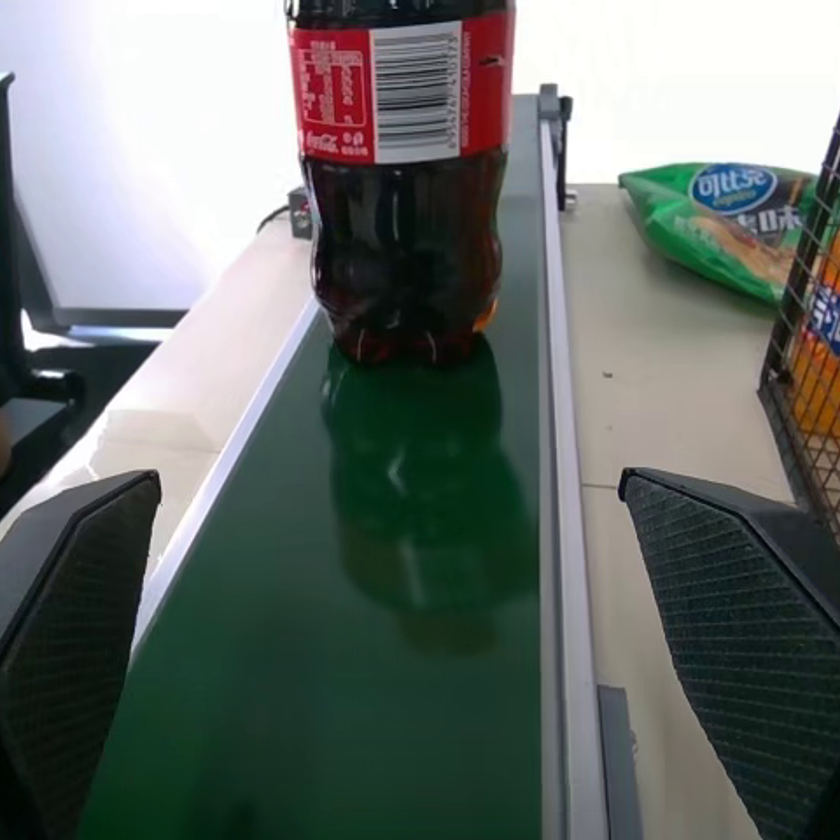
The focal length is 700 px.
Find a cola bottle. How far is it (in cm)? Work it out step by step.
Location: (403, 174)
Edge pixels: (305, 182), (501, 182)
Size in the image = 501 - 305 = 196 px
Actual size ≈ 5.7 cm
Distance = focal length × actual size / size in the image = 700 × 5.7 / 196 = 20.4 cm
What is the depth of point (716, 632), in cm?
7.9
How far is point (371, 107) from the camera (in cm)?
18.1
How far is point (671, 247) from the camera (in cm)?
37.9
